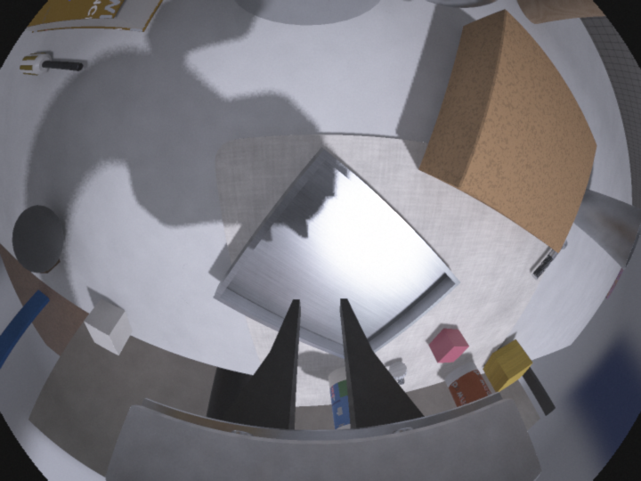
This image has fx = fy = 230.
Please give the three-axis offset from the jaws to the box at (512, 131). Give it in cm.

Right 8.9 cm, up 8.4 cm, forward 0.9 cm.

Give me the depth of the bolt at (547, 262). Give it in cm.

About 15.5 cm.

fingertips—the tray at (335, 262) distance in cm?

About 4.0 cm.

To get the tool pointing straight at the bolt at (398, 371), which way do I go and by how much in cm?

Right 8.0 cm, down 13.6 cm.

